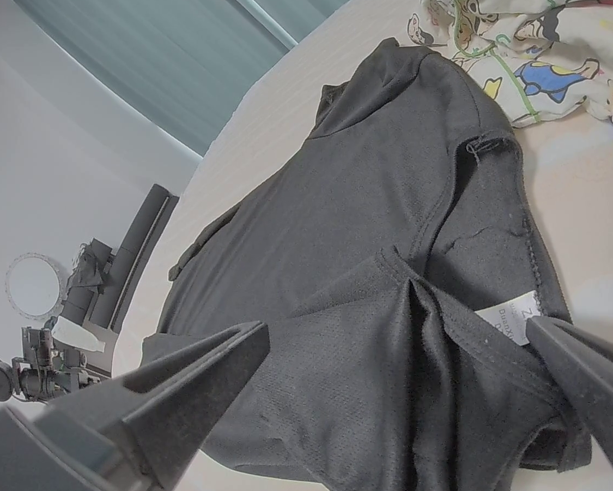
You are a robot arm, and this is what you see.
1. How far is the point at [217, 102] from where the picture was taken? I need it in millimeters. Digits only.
2006
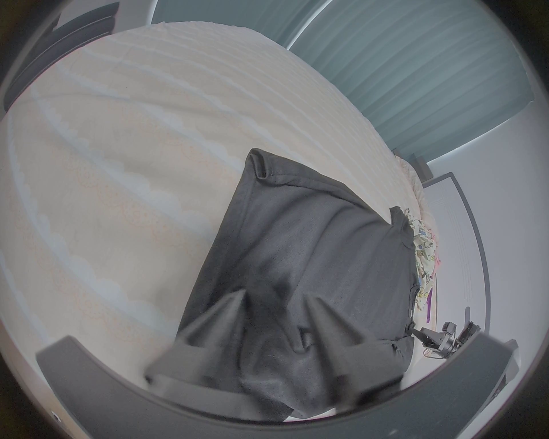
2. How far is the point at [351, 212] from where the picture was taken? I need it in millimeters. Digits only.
227
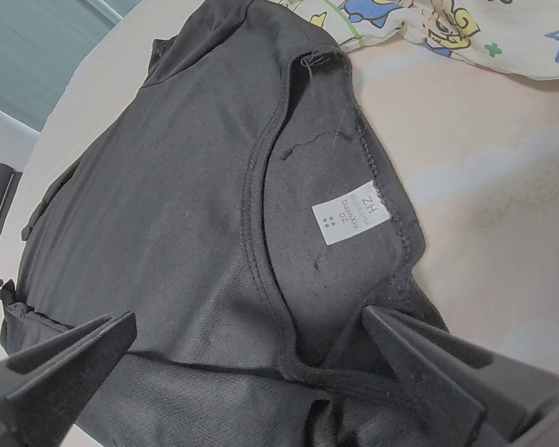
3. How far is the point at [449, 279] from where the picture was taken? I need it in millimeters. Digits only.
91
